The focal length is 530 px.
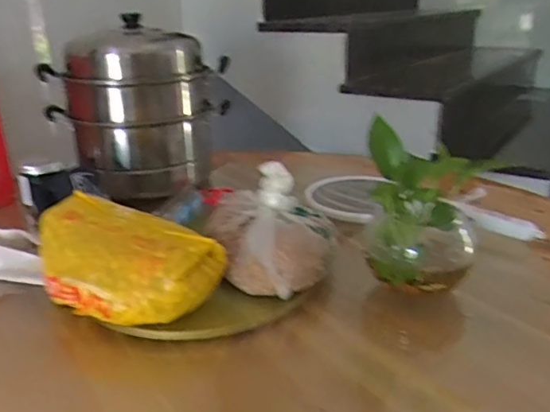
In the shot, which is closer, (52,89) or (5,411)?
(5,411)

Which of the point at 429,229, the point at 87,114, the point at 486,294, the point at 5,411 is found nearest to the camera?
the point at 5,411

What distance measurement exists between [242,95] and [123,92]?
2.068ft

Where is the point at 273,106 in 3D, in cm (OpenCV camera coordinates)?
(-0.5, -29.1, 154.5)

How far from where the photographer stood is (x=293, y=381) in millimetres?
598

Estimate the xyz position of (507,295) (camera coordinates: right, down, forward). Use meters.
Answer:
(0.327, 0.126, 0.747)

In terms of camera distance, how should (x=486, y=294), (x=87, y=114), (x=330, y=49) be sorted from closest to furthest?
(x=486, y=294) → (x=87, y=114) → (x=330, y=49)

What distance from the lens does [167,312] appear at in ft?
2.070

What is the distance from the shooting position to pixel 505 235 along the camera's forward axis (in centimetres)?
85.7

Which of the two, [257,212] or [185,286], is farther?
[257,212]

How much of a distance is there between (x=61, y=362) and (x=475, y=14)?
175.6 cm

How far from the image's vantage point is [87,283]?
614 mm

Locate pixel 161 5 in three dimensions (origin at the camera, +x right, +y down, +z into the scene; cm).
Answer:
(-35.3, -62.7, 165.3)

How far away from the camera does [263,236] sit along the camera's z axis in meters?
0.705

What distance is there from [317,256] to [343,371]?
0.518 ft

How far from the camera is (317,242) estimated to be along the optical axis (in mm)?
724

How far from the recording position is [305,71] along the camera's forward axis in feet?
4.741

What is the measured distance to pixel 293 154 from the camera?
4.484ft

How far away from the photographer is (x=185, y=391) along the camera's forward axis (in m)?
0.583

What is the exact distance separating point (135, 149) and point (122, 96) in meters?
0.106

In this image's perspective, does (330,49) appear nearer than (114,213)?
No

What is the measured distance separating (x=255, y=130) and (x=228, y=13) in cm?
34.8

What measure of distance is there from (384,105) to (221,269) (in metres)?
0.768
